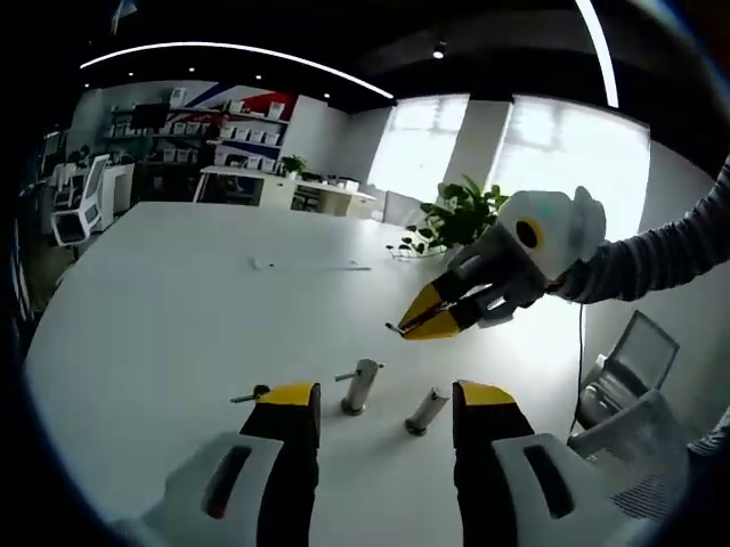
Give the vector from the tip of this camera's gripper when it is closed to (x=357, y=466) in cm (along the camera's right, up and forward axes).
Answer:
(-2.4, -10.8, 5.0)

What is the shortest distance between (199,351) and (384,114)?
5.064m

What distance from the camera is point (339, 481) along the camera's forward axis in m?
0.146

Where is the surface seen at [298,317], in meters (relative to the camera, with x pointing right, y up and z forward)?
(-0.124, -0.059, 0.345)

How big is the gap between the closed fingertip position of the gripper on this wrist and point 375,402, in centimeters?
15.2

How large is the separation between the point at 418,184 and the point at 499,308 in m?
3.565

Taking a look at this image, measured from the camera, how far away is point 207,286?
32.3cm

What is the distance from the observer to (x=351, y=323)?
14.84 inches

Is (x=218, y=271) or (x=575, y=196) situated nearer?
(x=575, y=196)

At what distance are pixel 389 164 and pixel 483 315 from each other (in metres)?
4.225

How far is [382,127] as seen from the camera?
403.1 centimetres

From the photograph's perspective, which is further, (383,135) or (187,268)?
(383,135)

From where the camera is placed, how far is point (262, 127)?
3851 mm

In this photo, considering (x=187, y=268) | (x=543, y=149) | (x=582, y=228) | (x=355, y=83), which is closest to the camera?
(x=582, y=228)

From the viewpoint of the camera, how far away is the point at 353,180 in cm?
394.5

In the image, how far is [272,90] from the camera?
11.963 ft

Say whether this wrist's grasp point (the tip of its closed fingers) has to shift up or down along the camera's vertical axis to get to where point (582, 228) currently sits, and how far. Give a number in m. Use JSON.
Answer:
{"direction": "up", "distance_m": 0.096}

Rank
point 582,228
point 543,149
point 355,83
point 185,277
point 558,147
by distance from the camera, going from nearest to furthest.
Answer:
point 582,228 → point 185,277 → point 558,147 → point 543,149 → point 355,83

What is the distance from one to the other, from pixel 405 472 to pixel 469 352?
0.877 feet

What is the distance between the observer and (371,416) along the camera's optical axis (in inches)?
8.88

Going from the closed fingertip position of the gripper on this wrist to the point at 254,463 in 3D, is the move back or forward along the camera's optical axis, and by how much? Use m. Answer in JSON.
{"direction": "back", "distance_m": 0.069}

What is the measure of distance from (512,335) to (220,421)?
0.590m

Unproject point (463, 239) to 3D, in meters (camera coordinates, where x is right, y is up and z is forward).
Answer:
(0.282, 0.131, 0.784)

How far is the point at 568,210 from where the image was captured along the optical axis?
0.440 feet

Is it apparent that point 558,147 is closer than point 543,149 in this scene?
Yes

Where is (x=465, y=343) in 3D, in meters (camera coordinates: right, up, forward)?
(0.160, -0.122, 0.423)

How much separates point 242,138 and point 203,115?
1.121 meters
